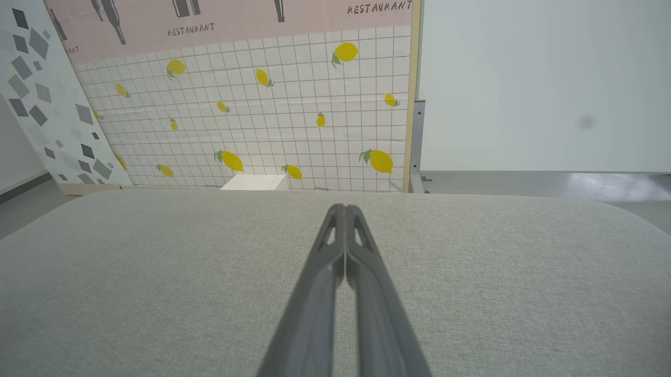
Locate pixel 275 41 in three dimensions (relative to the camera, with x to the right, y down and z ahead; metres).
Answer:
(-0.186, -0.445, 0.784)

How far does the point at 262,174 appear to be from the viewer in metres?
1.040

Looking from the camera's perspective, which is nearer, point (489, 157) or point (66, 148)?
point (489, 157)

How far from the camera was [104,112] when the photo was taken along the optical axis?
1.019m

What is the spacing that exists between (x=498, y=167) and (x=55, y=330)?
125.0 centimetres

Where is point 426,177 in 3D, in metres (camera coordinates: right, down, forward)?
(0.392, -0.040, 1.128)

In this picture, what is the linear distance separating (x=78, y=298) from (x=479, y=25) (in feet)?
3.701

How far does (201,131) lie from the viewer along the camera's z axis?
3.243 ft

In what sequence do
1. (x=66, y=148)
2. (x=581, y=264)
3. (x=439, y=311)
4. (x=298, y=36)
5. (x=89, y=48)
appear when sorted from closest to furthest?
(x=439, y=311) → (x=581, y=264) → (x=298, y=36) → (x=89, y=48) → (x=66, y=148)

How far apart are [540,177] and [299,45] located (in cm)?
104.3

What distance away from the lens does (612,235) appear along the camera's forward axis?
312 mm

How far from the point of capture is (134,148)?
3.577ft

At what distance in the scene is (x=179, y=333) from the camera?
23.5 centimetres

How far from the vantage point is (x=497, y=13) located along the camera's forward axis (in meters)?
0.798

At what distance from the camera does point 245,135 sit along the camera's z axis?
964mm

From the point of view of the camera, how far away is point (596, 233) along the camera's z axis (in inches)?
12.53

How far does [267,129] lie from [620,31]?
1183 mm

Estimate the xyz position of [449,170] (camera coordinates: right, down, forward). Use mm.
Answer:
(471, -69, 1084)

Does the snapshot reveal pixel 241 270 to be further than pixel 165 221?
No

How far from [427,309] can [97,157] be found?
1521mm

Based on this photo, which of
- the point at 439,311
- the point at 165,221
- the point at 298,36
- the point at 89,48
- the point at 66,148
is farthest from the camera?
the point at 66,148

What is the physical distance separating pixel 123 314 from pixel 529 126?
1207mm

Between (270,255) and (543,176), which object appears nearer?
(270,255)
